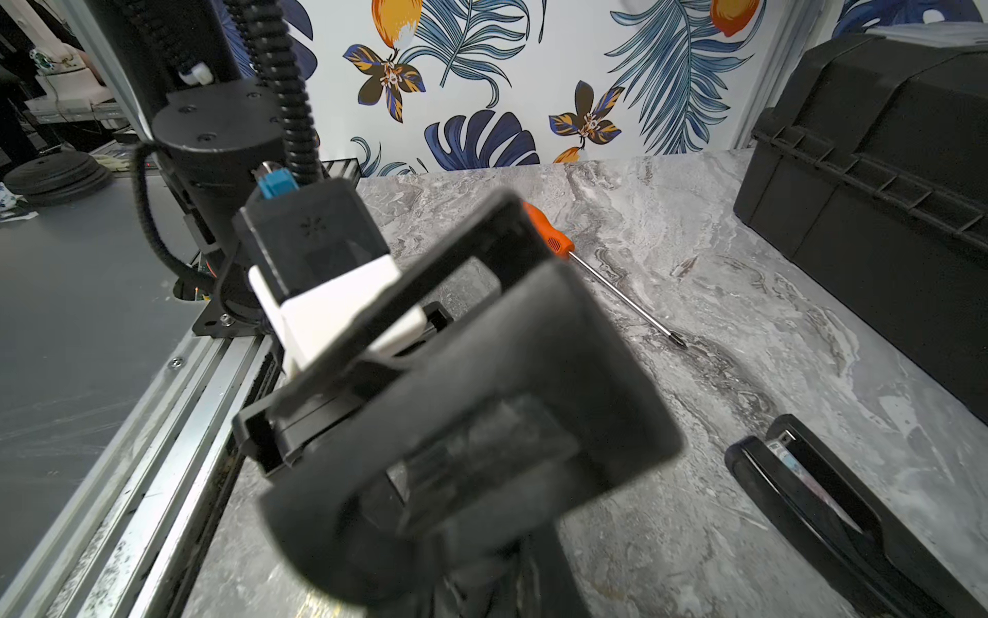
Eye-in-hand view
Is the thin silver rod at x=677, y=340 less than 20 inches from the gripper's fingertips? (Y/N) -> Y.
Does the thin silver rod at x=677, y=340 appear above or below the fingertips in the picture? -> Above.
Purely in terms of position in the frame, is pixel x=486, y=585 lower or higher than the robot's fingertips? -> Lower.
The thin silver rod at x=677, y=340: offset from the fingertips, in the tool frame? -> Right 7.0 inches, then down 3.2 inches, then forward 8.1 inches.
